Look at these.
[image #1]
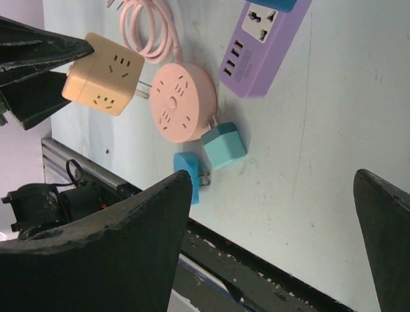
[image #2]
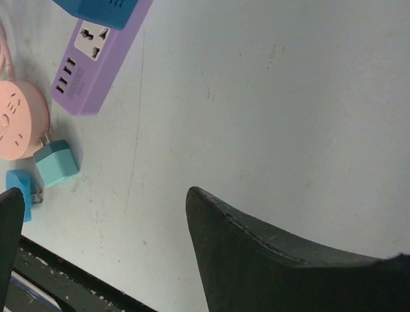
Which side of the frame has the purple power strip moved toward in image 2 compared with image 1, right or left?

left

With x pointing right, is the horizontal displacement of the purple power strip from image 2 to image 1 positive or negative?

positive

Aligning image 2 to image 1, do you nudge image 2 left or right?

right

